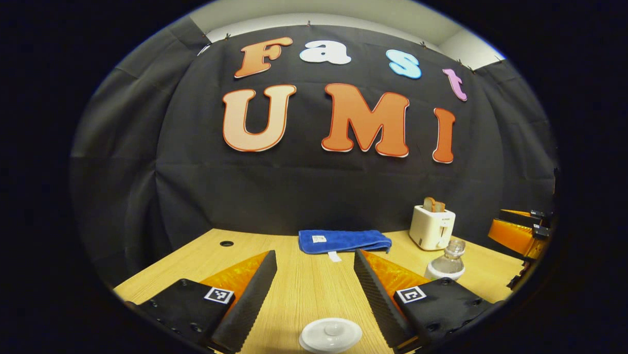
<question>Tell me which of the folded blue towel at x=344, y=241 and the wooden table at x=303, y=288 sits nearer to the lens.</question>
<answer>The wooden table.</answer>
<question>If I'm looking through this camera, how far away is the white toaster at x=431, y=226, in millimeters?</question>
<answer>About 448 mm.</answer>
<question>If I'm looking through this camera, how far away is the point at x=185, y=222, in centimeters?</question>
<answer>About 57.4 cm.</answer>
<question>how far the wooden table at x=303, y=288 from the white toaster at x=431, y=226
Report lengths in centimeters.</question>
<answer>About 47.5 cm.</answer>
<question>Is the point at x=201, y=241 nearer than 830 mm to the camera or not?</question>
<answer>Yes.</answer>
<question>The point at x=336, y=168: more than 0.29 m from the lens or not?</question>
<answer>Yes.</answer>
